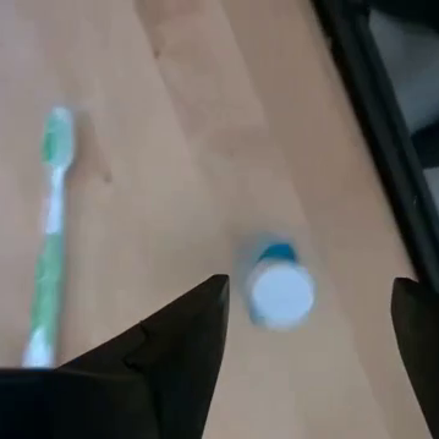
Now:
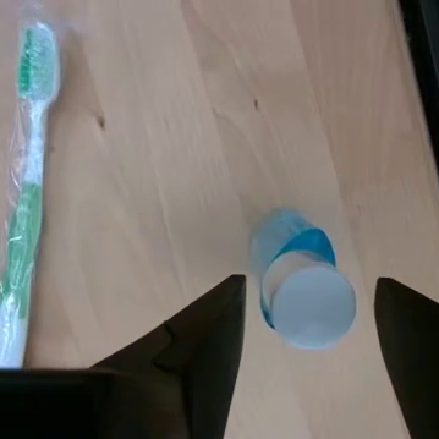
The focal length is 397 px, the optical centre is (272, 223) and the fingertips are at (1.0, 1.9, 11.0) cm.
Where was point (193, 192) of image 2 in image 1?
[185, 227]
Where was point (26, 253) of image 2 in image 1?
[52, 288]
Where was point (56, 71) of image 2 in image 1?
[71, 143]
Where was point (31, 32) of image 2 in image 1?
[52, 117]
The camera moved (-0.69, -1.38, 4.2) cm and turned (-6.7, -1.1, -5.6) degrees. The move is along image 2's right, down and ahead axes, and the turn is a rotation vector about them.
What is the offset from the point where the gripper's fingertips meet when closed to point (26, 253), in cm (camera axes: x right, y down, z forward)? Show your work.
Match in image 1: (52, 288)
Lens distortion: small
Corrected for the turn = (52, 288) rotated by (6.7, 1.1, 5.6) degrees = (61, 220)
Parallax in x = 61 - 26 = 35 px
Pixels from centre = 61 - 272 = -211 px
Depth = (focal length * move right - pixels from centre * move ahead) / parallax = (397 * (-0.69) - (-211) * 4.2) / 35 = (-273.93 - (-886.2)) / 35 = 612.27 / 35 = 17.5 cm
Right of the camera: about -11.0 cm
Down from the camera: about 1.3 cm
Offset = (right, down, depth) - fingertips = (-11.0, 1.3, 17.5) - (1.0, 1.9, 11.0) = (-12.0, -0.6, 6.5) cm
Between the fingers? no
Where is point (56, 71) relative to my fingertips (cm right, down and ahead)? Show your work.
Match in image 1: (71, 143)
Lens distortion: small
Corrected for the turn = (71, 143) rotated by (6.7, 1.1, 5.6) degrees = (85, 75)
Parallax in x = 85 - 56 = 29 px
Pixels from centre = 85 - 272 = -187 px
Depth = (focal length * move right - pixels from centre * move ahead) / parallax = (397 * (-0.69) - (-187) * 4.2) / 29 = (-273.93 - (-785.4)) / 29 = 511.47 / 29 = 17.6 cm
Right of the camera = (x - centre x) * depth / focal length = (56 - 272) * 17.6 / 397 = -9.6 cm
Down from the camera = (y - centre y) * depth / focal length = (71 - 223) * 17.6 / 397 = -6.7 cm
Offset = (right, down, depth) - fingertips = (-9.6, -6.7, 17.6) - (1.0, 1.9, 11.0) = (-10.6, -8.6, 6.6) cm
Between the fingers? no
